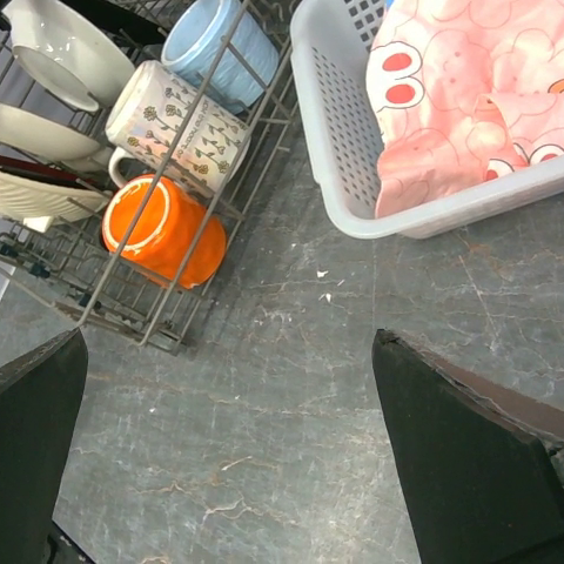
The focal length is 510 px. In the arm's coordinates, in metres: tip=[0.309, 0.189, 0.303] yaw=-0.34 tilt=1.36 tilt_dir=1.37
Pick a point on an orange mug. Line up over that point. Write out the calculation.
Orange mug: pixel (172, 216)
Going straight down, the gripper lands at: (443, 447)
Offset right in the picture ≈ -0.165 m
Offset up in the picture ≈ 0.188 m
Picture right, in the arm's axes = (cos(yaw), sin(yaw)) = (cos(-0.34), sin(-0.34)) = (0.943, -0.333)
Picture up, in the arm's axes = (-sin(yaw), cos(yaw)) = (0.333, 0.943)
Move = offset right × picture right + offset up × picture up = -0.165 × (0.943, -0.333) + 0.188 × (0.333, 0.943) = (-0.093, 0.232) m
New position = tip + move = (0.309, 0.189) + (-0.093, 0.232) = (0.216, 0.421) m
Length of the move = √((-0.093)² + 0.232²) = 0.250 m
Already lined up (within 0.02 m)? 0.250 ≥ 0.02, so no
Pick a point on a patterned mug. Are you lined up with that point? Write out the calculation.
Patterned mug: pixel (158, 94)
Going straight down, the gripper lands at: (443, 447)
Offset right in the picture ≈ -0.159 m
Offset up in the picture ≈ 0.294 m
Picture right, in the arm's axes = (cos(yaw), sin(yaw)) = (cos(-0.34), sin(-0.34)) = (0.943, -0.333)
Picture up, in the arm's axes = (-sin(yaw), cos(yaw)) = (0.333, 0.943)
Move = offset right × picture right + offset up × picture up = -0.159 × (0.943, -0.333) + 0.294 × (0.333, 0.943) = (-0.052, 0.330) m
New position = tip + move = (0.309, 0.189) + (-0.052, 0.330) = (0.257, 0.519) m
Length of the move = √((-0.052)² + 0.330²) = 0.334 m
Lined up (within 0.02 m)? 0.334 ≥ 0.02, so no
